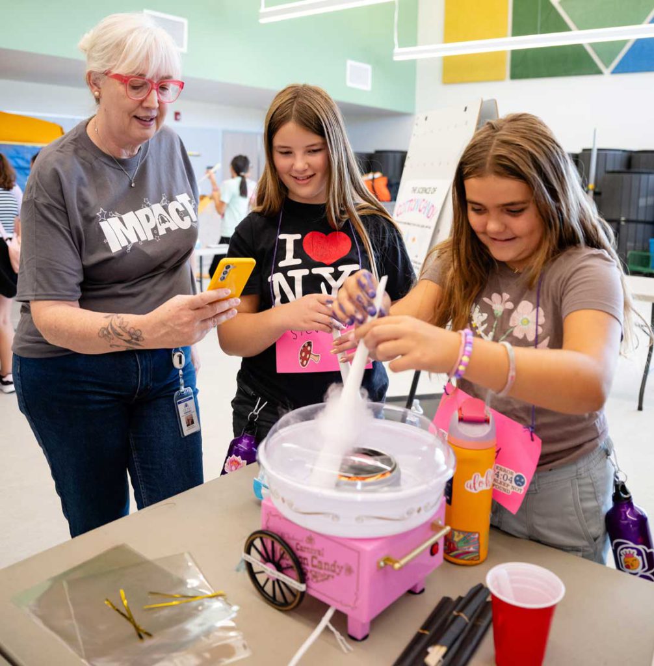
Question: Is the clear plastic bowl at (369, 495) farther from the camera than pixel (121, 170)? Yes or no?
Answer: no

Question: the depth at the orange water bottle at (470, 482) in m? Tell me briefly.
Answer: Around 1.42 meters.

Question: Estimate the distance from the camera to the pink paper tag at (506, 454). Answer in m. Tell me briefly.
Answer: Roughly 1.50 meters.

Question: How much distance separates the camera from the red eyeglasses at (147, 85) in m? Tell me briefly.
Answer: Estimated at 1.78 meters.

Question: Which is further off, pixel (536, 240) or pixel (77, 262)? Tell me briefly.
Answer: Pixel (77, 262), it's more distant.

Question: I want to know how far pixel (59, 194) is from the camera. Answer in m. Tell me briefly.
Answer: The camera is 1.76 meters from pixel (59, 194).

